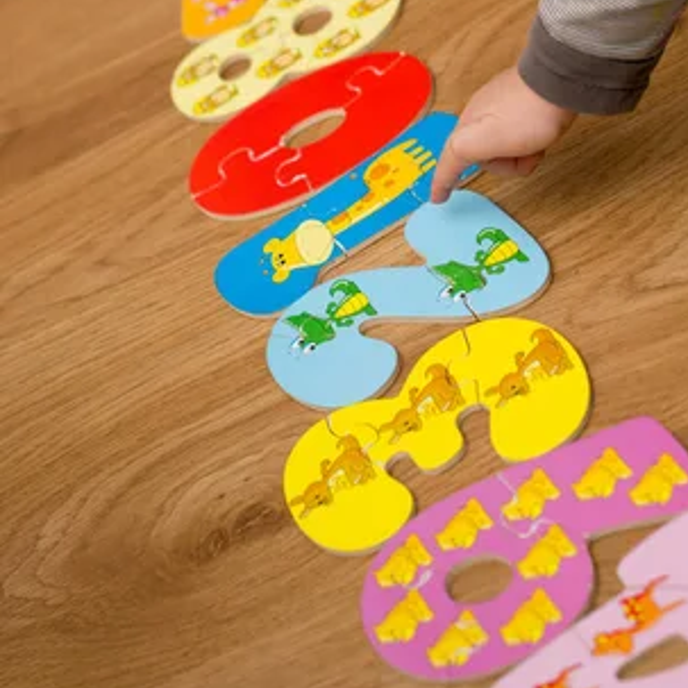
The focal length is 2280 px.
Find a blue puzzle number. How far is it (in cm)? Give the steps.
Pixel: (425, 291)
Endpoints: (275, 378), (523, 230)
Apparent size = √((523 - 275)² + (378 - 230)²) = 289 px
True size ≈ 13.8 cm
Distance from the camera = focal length · true size / apparent size = 2280 · 13.8 / 289 = 108.9 cm
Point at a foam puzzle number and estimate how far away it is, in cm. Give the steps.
Pixel: (525, 541)
Endpoints: (380, 655), (670, 437)
Apparent size = √((670 - 380)² + (655 - 437)²) = 363 px
True size ≈ 15.8 cm
Distance from the camera = focal length · true size / apparent size = 2280 · 15.8 / 363 = 99.2 cm
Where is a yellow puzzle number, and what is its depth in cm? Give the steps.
Pixel: (432, 430)
Endpoints: (291, 512), (573, 348)
Apparent size = √((573 - 291)² + (512 - 348)²) = 326 px
True size ≈ 14.9 cm
Distance from the camera = focal length · true size / apparent size = 2280 · 14.9 / 326 = 104.2 cm
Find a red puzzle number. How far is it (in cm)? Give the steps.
Pixel: (312, 166)
Endpoints: (194, 198), (428, 69)
Apparent size = √((428 - 194)² + (198 - 69)²) = 267 px
True size ≈ 13.9 cm
Distance from the camera = focal length · true size / apparent size = 2280 · 13.9 / 267 = 118.7 cm
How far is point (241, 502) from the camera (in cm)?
105.7
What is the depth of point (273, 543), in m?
1.036
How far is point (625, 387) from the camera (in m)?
1.031
